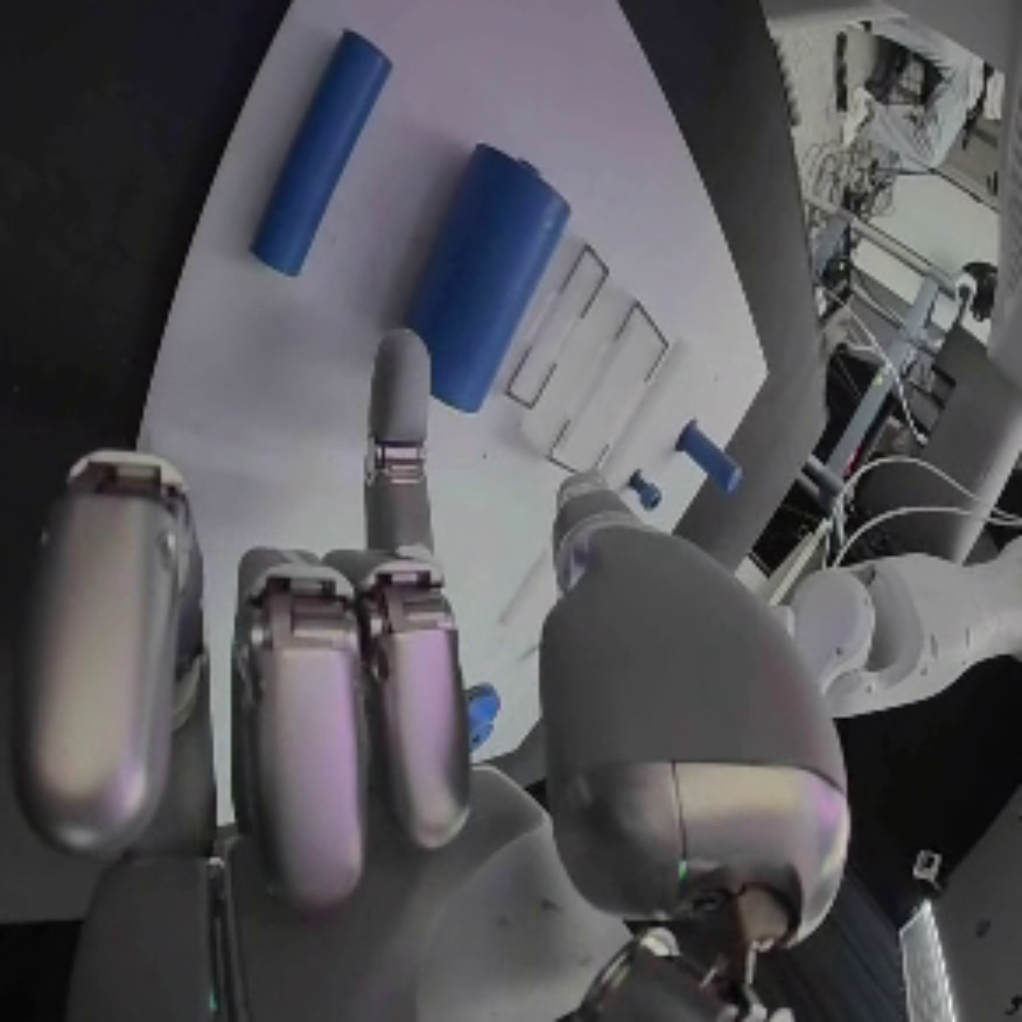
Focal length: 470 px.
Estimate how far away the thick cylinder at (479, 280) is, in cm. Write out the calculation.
True span ~ 3.1 cm
Edge pixels: (428, 258), (531, 303)
Span in the image = sqrt((531 - 428)**2 + (303 - 258)**2) = 112 px
Depth = focal length * true span / span in the image = 470 * 3.1 / 112 = 13.0 cm
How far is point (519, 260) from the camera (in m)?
0.123
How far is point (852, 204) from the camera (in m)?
1.765
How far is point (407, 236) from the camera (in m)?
0.133
